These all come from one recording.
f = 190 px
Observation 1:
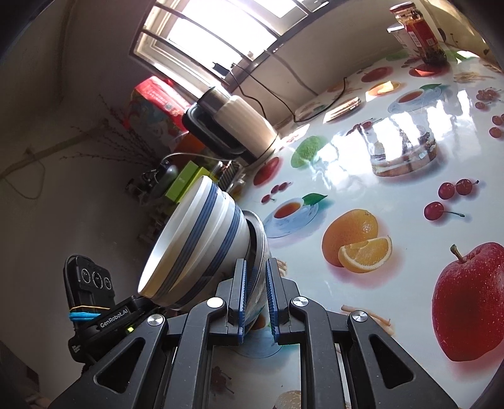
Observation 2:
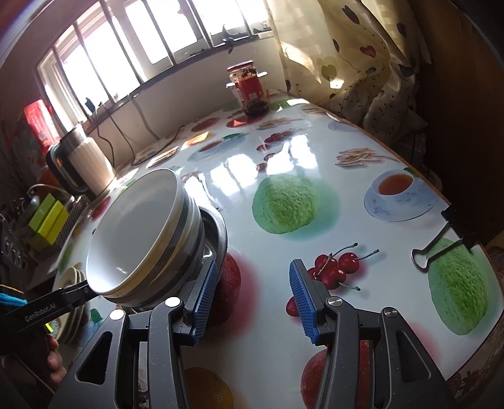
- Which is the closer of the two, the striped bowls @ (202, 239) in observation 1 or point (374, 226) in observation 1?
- the striped bowls @ (202, 239) in observation 1
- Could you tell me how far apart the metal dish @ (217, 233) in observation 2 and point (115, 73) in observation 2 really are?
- 0.776 metres
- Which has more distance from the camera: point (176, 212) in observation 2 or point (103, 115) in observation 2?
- point (103, 115) in observation 2
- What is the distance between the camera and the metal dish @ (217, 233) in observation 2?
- 0.151 metres
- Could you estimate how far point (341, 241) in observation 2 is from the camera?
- 0.150 metres
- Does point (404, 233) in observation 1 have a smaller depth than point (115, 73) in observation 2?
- yes
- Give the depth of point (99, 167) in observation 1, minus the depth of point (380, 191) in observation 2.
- 0.688 metres
